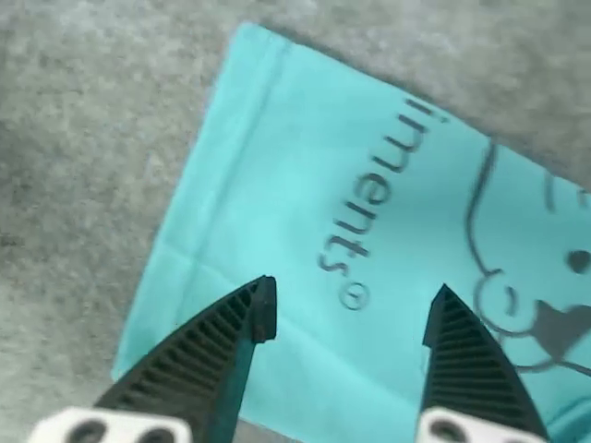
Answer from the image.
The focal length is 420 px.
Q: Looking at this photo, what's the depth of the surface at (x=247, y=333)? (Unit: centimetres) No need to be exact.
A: 11 cm
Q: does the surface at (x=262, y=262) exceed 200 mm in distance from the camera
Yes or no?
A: no
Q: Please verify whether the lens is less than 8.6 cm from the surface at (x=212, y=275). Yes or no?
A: no
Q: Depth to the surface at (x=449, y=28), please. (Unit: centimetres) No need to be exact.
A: 15 cm
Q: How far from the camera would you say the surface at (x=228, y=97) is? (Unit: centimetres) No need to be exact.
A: 16 cm
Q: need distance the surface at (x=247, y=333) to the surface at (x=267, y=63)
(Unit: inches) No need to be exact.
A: 4 in
